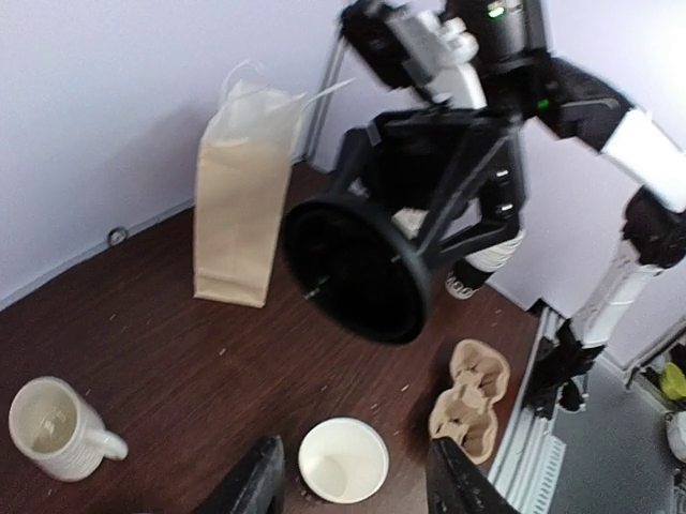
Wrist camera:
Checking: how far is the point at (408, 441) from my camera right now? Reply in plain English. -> Looking through the camera, the point at (408, 441) is about 18.1 inches away.
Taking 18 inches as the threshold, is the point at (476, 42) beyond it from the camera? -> nope
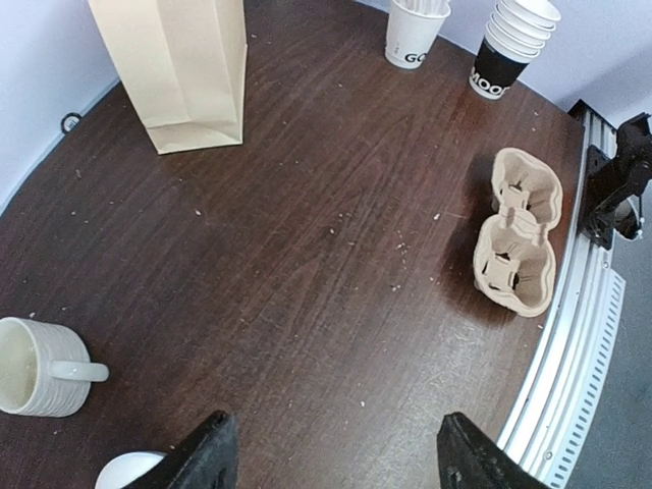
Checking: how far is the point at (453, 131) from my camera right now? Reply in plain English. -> Looking through the camera, the point at (453, 131) is about 17.3 inches away.
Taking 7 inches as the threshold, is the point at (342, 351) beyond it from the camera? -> yep
